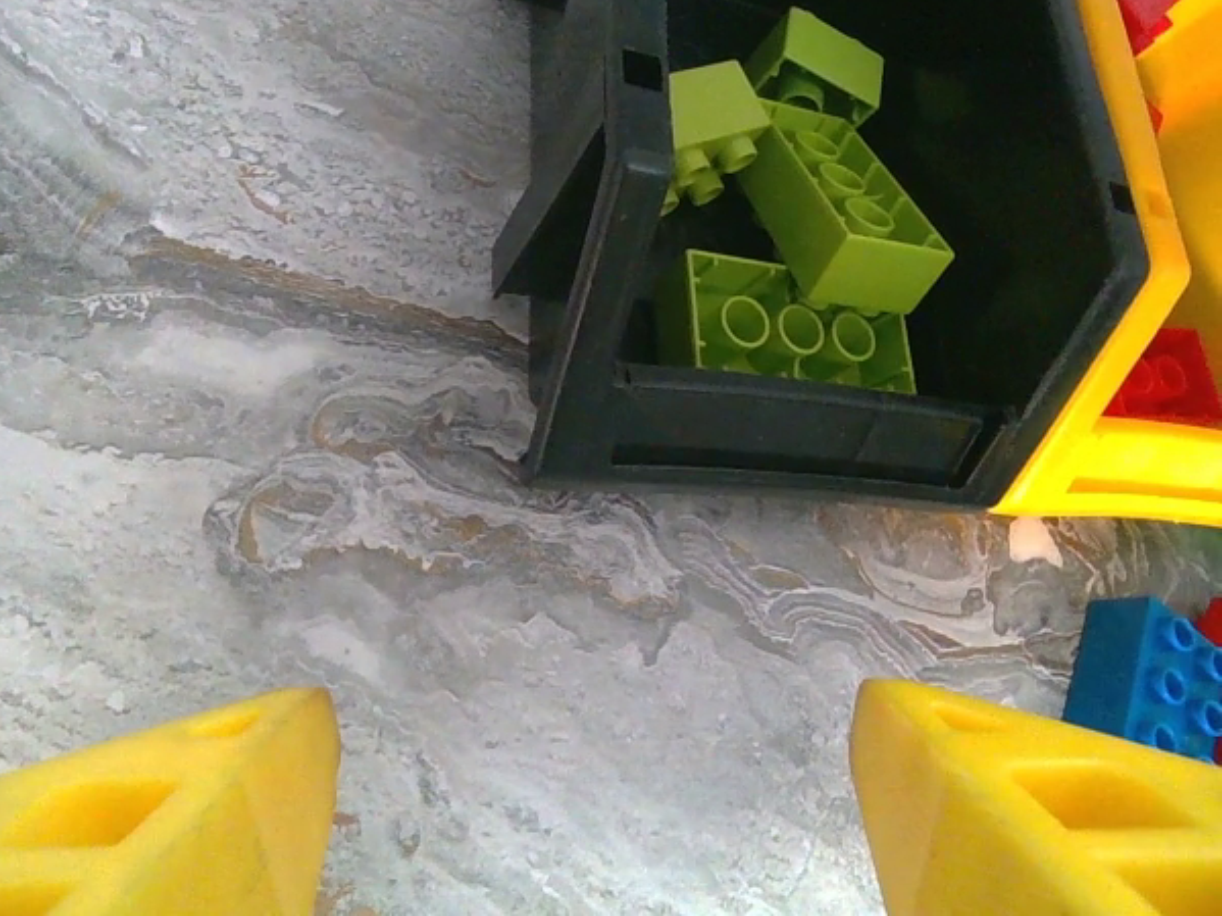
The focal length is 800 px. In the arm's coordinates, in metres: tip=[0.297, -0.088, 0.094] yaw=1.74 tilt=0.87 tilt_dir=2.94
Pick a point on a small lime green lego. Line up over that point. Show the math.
Small lime green lego: pixel (806, 64)
Going straight down, the gripper lands at: (438, 723)
Error right in the image ~ 0.080 m
Error up in the image ~ 0.163 m
Image right, in the arm's axes = (cos(yaw), sin(yaw)) = (cos(1.74), sin(1.74)) = (-0.168, 0.986)
Image up, in the arm's axes = (-sin(yaw), cos(yaw)) = (-0.986, -0.168)
Move = error right * image right + error up * image up = 0.080 * (-0.168, 0.986) + 0.163 * (-0.986, -0.168) = (-0.174, 0.051) m
Goal = tip + move = (0.297, -0.088) + (-0.174, 0.051) = (0.123, -0.037) m
Distance to move = sqrt((-0.174)**2 + 0.051**2) = 0.181 m
Already lined up (within 0.02 m)? 0.181 >= 0.02, so no
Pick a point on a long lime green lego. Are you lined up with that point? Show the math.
Long lime green lego: pixel (857, 243)
Going straight down, the gripper lands at: (438, 723)
Error right in the image ~ 0.078 m
Error up in the image ~ 0.101 m
Image right, in the arm's axes = (cos(yaw), sin(yaw)) = (cos(1.74), sin(1.74)) = (-0.168, 0.986)
Image up, in the arm's axes = (-sin(yaw), cos(yaw)) = (-0.986, -0.168)
Move = error right * image right + error up * image up = 0.078 * (-0.168, 0.986) + 0.101 * (-0.986, -0.168) = (-0.113, 0.060) m
Goal = tip + move = (0.297, -0.088) + (-0.113, 0.060) = (0.184, -0.028) m
Distance to move = sqrt((-0.113)**2 + 0.060**2) = 0.128 m
Lined up (within 0.02 m)? 0.128 >= 0.02, so no
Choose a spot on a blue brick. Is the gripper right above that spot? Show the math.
Blue brick: pixel (1147, 672)
Going straight down, the gripper lands at: (438, 723)
Error right in the image ~ 0.190 m
Error up in the image ~ 0.011 m
Image right, in the arm's axes = (cos(yaw), sin(yaw)) = (cos(1.74), sin(1.74)) = (-0.168, 0.986)
Image up, in the arm's axes = (-sin(yaw), cos(yaw)) = (-0.986, -0.168)
Move = error right * image right + error up * image up = 0.190 * (-0.168, 0.986) + 0.011 * (-0.986, -0.168) = (-0.043, 0.185) m
Goal = tip + move = (0.297, -0.088) + (-0.043, 0.185) = (0.254, 0.097) m
Distance to move = sqrt((-0.043)**2 + 0.185**2) = 0.190 m
Lined up (within 0.02 m)? 0.190 >= 0.02, so no
